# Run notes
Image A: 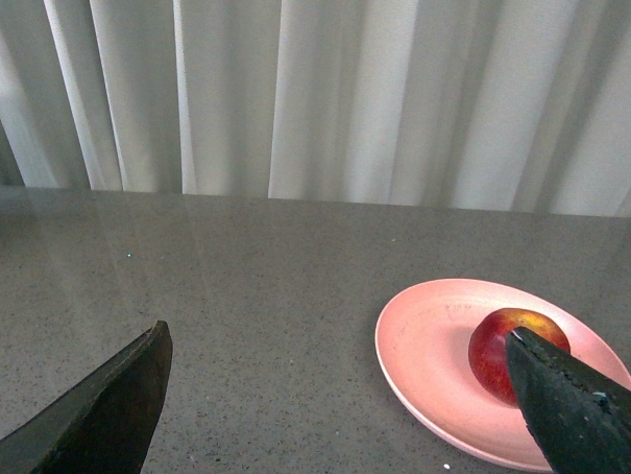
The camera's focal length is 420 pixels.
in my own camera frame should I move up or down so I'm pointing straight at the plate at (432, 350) down
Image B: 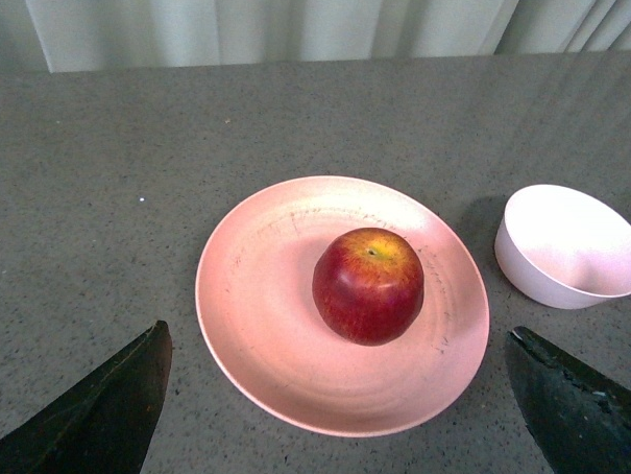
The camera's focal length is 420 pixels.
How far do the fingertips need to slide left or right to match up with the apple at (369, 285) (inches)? right by 1.5
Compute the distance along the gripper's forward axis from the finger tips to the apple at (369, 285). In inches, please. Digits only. 5.7
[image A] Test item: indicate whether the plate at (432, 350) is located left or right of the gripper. right
